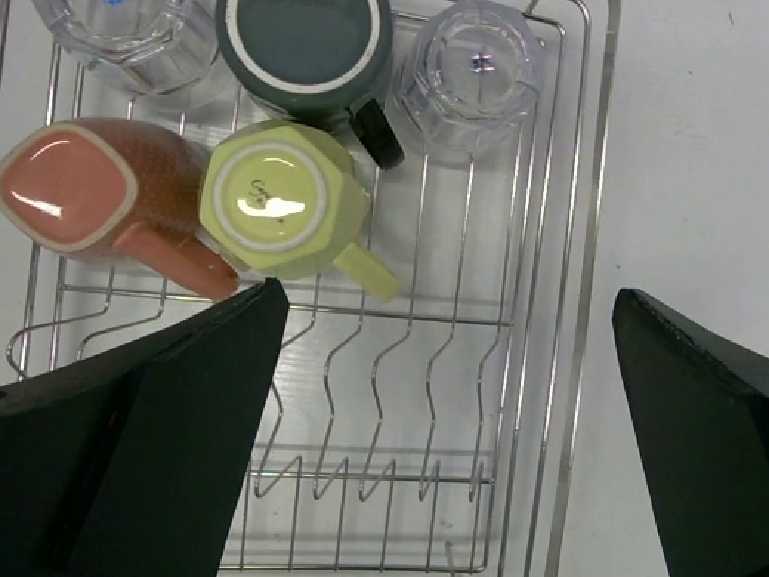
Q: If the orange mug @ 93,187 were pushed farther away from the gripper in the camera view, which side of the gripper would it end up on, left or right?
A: left
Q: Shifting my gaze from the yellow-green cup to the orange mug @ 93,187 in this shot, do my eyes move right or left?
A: left
